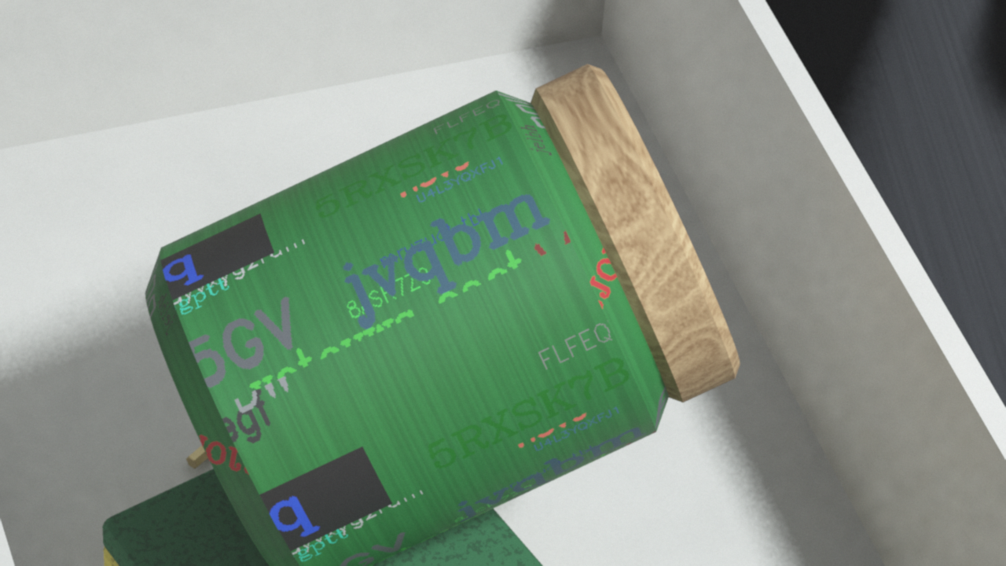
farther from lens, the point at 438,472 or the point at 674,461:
the point at 674,461
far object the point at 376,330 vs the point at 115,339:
the point at 115,339
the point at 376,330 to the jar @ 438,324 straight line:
1.1 cm
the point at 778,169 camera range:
71.9 cm
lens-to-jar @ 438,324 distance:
59.3 cm
